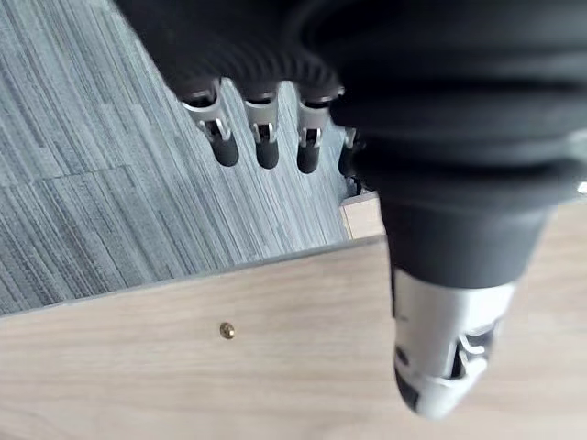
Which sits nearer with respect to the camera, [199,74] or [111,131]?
[199,74]

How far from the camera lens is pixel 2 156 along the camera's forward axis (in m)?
0.55

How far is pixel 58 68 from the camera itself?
2.280 feet

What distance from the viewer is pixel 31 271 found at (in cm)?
55.1

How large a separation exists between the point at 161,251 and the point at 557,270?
909 millimetres

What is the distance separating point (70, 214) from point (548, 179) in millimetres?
828

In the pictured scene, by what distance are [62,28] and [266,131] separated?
94.9cm

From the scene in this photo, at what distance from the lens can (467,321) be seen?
50 millimetres

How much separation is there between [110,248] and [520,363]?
83.0 centimetres

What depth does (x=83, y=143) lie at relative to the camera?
0.71 m

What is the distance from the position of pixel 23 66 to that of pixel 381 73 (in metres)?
0.93

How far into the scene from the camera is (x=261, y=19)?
4.8 centimetres

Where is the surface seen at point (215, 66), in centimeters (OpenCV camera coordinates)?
(-2.0, -3.9, 6.7)

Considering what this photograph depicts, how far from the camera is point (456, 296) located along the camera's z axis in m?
0.05

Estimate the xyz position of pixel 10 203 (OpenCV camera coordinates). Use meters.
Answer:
(-0.579, -0.046, 0.548)

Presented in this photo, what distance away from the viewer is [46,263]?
1.890ft

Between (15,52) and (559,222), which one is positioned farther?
(15,52)

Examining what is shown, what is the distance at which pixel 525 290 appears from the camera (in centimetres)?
7.4

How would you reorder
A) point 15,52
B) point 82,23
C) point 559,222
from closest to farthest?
point 559,222 < point 15,52 < point 82,23

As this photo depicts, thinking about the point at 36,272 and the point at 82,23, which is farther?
the point at 82,23

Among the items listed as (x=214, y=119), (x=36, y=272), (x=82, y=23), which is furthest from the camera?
(x=82, y=23)

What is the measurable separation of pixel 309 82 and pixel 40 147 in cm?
81.8

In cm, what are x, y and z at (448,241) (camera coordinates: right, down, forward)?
(2.6, 0.3, 4.9)
